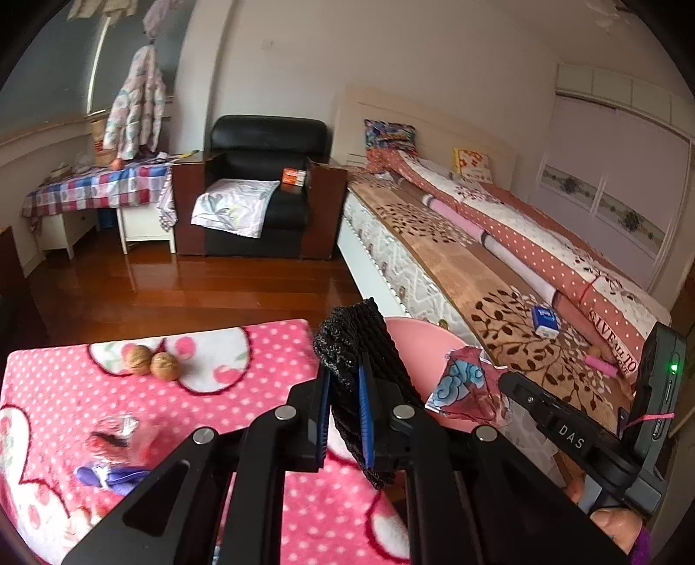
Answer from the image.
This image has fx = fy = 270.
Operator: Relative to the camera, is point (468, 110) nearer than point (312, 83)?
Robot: nope
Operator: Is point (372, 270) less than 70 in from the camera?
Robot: yep
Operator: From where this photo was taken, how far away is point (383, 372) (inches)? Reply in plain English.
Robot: Depth: 5 in.
